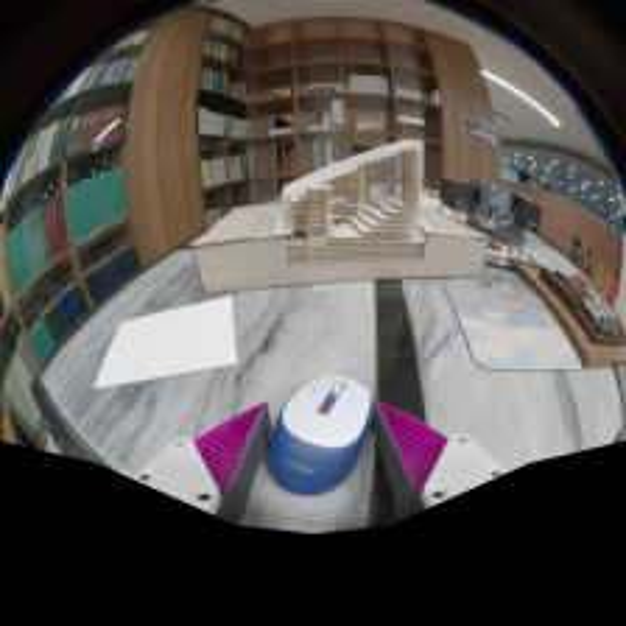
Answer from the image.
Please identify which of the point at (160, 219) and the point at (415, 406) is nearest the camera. Going with the point at (415, 406).
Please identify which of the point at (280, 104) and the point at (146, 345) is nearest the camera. Going with the point at (146, 345).
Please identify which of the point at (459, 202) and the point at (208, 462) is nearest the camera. Going with the point at (208, 462).
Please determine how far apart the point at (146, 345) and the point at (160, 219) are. Roughly 1409 millimeters.
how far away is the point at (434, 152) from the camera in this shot About 2157 millimeters.
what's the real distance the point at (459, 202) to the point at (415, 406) roughly 684 millimeters
